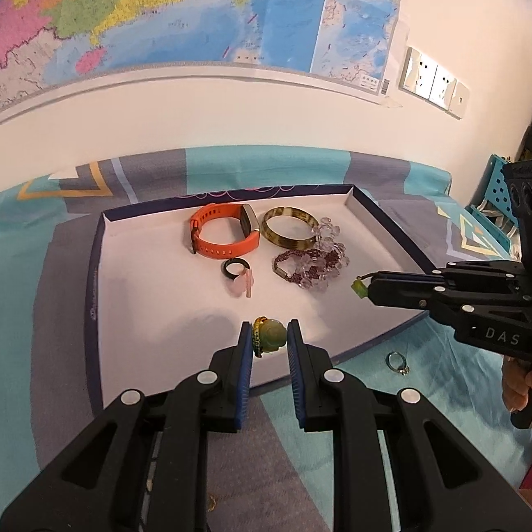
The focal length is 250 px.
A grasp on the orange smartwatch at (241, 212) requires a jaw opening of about 6.0 cm.
